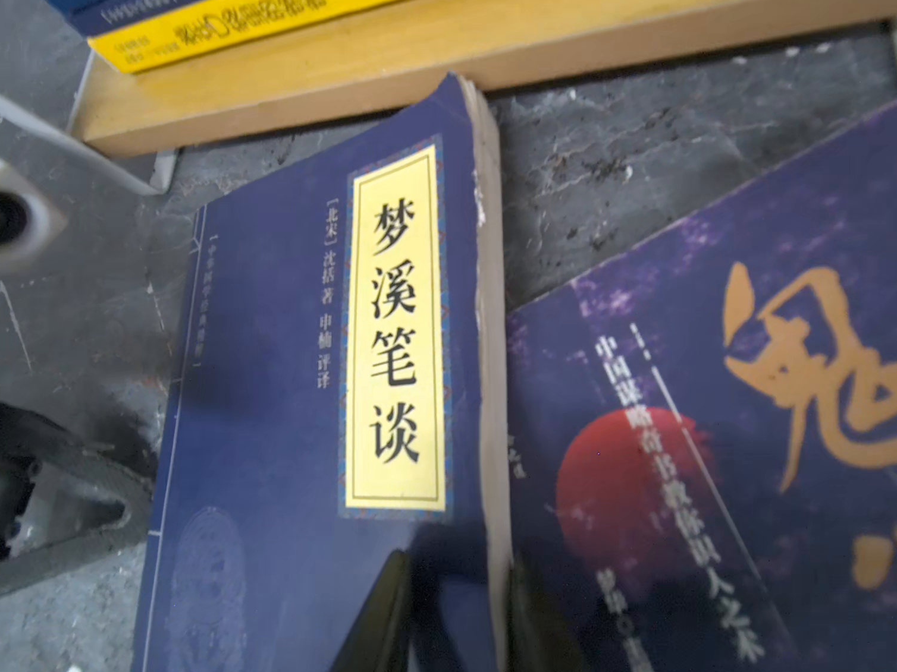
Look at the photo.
<question>What's the camera's distance to the yellow title label near x=393, y=426? In centimeters, please. Roughly is fine.</question>
<answer>10 centimetres</answer>
<question>Please compare the navy book near x=786, y=396 and the yellow-spined book near x=250, y=12 and say which is nearer to the camera.</question>
<answer>the navy book</answer>
<question>Determine the length of the yellow title label near x=393, y=426. In centimeters, please. Roughly is fine.</question>
<answer>9 centimetres</answer>
